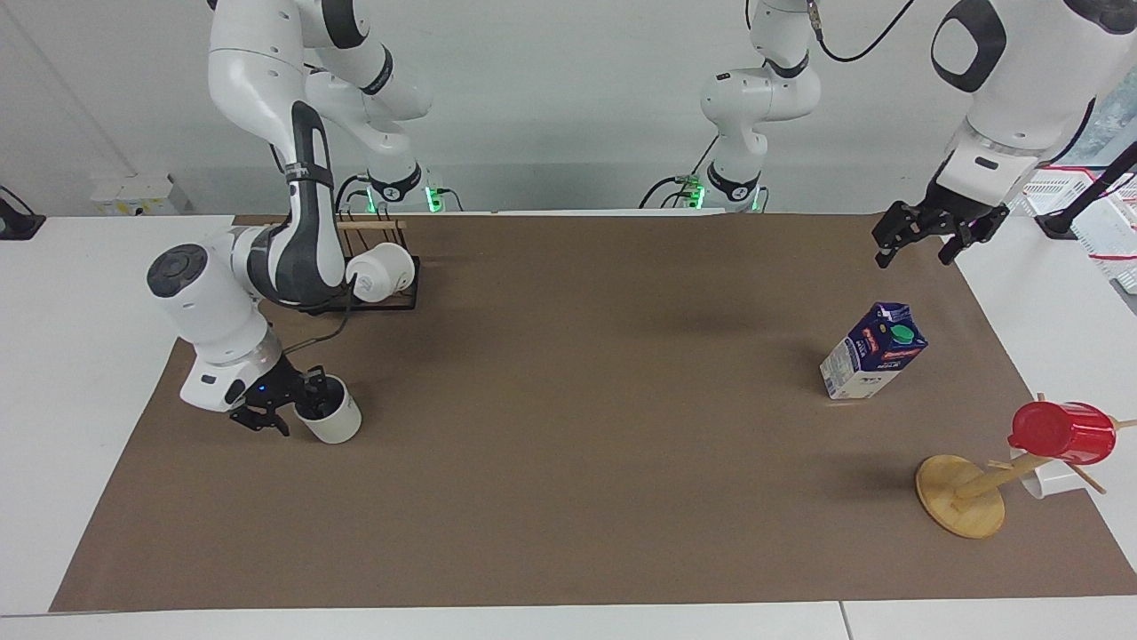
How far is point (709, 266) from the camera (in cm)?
116.9
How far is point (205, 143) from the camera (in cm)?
175.7
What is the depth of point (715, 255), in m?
1.185
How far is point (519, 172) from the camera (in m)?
1.929
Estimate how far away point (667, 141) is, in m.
1.844
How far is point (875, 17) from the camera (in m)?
1.514
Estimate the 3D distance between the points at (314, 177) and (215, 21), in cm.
22.1
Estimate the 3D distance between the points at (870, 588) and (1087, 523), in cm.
39.4
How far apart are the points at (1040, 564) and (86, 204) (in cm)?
272.6
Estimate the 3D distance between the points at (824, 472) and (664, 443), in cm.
26.5
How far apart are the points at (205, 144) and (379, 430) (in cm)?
140.9
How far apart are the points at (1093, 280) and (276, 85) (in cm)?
159.2
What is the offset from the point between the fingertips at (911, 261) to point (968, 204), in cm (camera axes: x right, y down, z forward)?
-1.4, -5.2, -12.7
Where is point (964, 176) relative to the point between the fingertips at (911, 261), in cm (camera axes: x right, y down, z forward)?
-6.2, -7.0, -18.6
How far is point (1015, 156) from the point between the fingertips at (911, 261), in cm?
21.0
